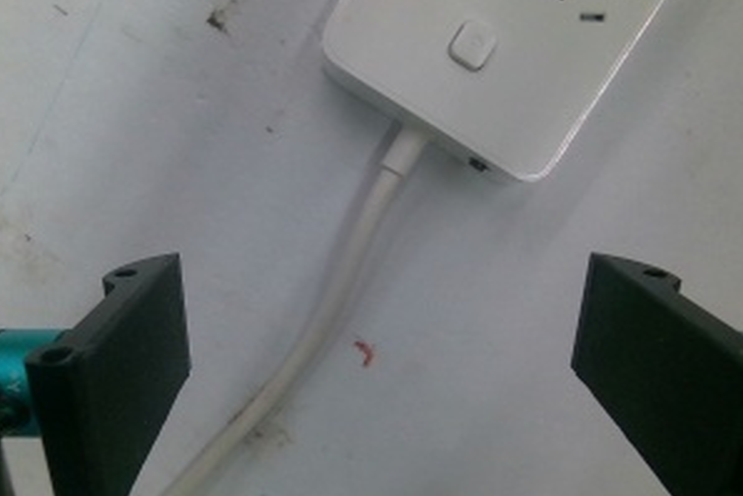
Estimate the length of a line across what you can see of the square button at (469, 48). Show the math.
Real span ≈ 1.3 cm
Endpoints: (462, 62), (484, 23)
Span in pixels = √((484 − 462)² + (62 − 23)²) = 45 px
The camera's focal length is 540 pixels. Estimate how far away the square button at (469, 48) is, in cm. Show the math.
Distance = focal length × real span / span in pixels = 540 × 1.3 / 45 = 15.6 cm
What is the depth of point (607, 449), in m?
0.219
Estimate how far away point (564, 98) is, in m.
0.169
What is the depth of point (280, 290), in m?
0.212
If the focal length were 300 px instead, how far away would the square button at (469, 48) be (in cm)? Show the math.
Distance = focal length × real span / span in pixels = 300 × 1.3 / 45 = 8.7 cm
